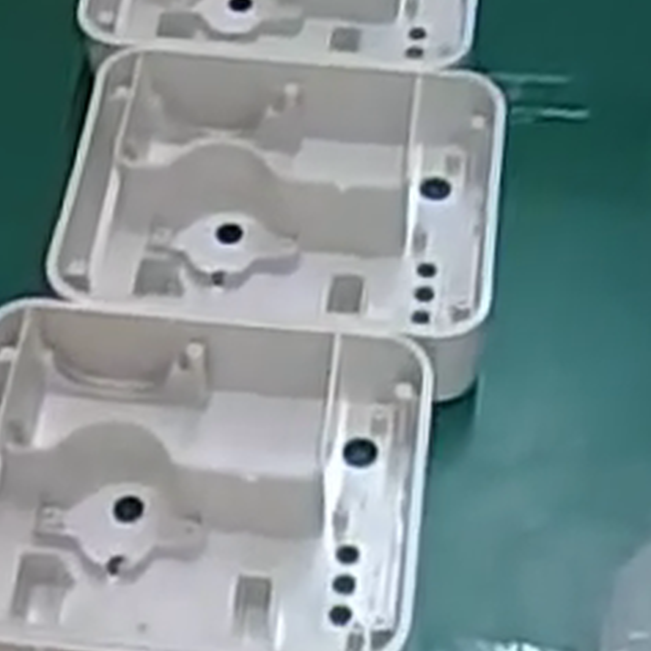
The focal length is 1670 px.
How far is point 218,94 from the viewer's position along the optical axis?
0.530 metres

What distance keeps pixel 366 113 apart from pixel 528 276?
7.3 centimetres

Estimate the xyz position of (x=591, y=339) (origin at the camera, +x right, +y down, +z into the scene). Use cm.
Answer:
(8.2, 0.4, 51.9)

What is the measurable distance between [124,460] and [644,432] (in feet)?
0.503

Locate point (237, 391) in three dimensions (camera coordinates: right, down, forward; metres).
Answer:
(-0.026, 0.019, 0.497)

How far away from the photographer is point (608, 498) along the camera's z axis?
491 mm

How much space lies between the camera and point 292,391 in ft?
1.610

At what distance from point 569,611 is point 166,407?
13.0 cm

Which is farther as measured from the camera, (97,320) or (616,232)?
(616,232)

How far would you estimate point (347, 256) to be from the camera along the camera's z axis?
520 mm

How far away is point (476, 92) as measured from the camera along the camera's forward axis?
20.30 inches

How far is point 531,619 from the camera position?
46.9 centimetres

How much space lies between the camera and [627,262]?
52.3 centimetres

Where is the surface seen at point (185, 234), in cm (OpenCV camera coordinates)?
(-4.4, -2.9, 52.8)

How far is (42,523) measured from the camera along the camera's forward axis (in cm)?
47.3

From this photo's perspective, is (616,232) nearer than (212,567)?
No

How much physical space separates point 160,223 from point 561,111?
14.1 centimetres

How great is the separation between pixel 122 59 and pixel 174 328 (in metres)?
0.096

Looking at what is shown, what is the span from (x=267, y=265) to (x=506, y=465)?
9.5 centimetres

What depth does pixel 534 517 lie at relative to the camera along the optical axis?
0.490 m
